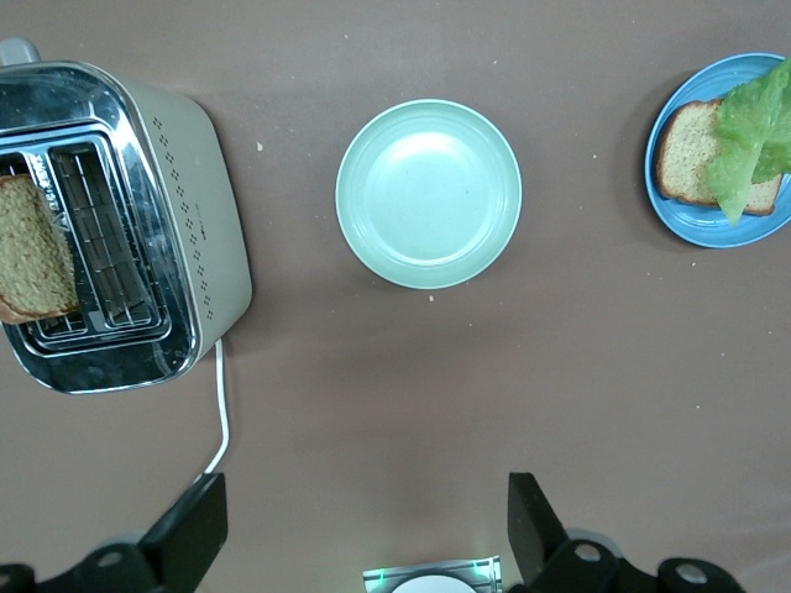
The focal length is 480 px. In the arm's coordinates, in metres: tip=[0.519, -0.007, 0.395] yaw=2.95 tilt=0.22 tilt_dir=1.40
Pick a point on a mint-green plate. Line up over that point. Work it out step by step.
Mint-green plate: at (429, 182)
Where the gripper would land: (388, 251)
Gap right in the picture: about 0.048 m
Gap up in the picture: about 0.074 m
Picture right, in the arm's axes = (cos(yaw), sin(yaw)) = (cos(2.95), sin(2.95)) = (-0.982, 0.190)
Picture up, in the arm's axes = (-sin(yaw), cos(yaw)) = (-0.190, -0.982)
Move = gap right * picture right + gap up * picture up = 0.048 * (-0.982, 0.190) + 0.074 * (-0.190, -0.982) = (-0.061, -0.064) m
Goal = tip + move = (0.519, -0.007) + (-0.061, -0.064) = (0.458, -0.071) m
Length of the move = sqrt((-0.061)^2 + (-0.064)^2) = 0.088 m
Lined up before the move (within 0.02 m)? 0.088 >= 0.02, so no
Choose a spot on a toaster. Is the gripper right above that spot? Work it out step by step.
Toaster: at (121, 155)
Where the gripper would land: (388, 251)
Gap right in the picture: about -0.186 m
Gap up in the picture: about 0.111 m
Picture right, in the arm's axes = (cos(yaw), sin(yaw)) = (cos(2.95), sin(2.95)) = (-0.982, 0.190)
Picture up, in the arm's axes = (-sin(yaw), cos(yaw)) = (-0.190, -0.982)
Move = gap right * picture right + gap up * picture up = -0.186 * (-0.982, 0.190) + 0.111 * (-0.190, -0.982) = (0.162, -0.144) m
Goal = tip + move = (0.519, -0.007) + (0.162, -0.144) = (0.681, -0.151) m
Length of the move = sqrt(0.162^2 + (-0.144)^2) = 0.217 m
Lined up (within 0.02 m)? 0.217 >= 0.02, so no
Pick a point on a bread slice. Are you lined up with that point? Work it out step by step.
Bread slice: at (37, 277)
Where the gripper would land: (388, 251)
Gap right in the picture: about -0.260 m
Gap up in the picture: about 0.024 m (measured in the arm's xy plane; from this camera angle, the point appears below the landing spot)
Picture right, in the arm's axes = (cos(yaw), sin(yaw)) = (cos(2.95), sin(2.95)) = (-0.982, 0.190)
Picture up, in the arm's axes = (-sin(yaw), cos(yaw)) = (-0.190, -0.982)
Move = gap right * picture right + gap up * picture up = -0.260 * (-0.982, 0.190) + 0.024 * (-0.190, -0.982) = (0.251, -0.073) m
Goal = tip + move = (0.519, -0.007) + (0.251, -0.073) = (0.770, -0.080) m
Length of the move = sqrt(0.251^2 + (-0.073)^2) = 0.261 m
Lined up (within 0.02 m)? 0.261 >= 0.02, so no
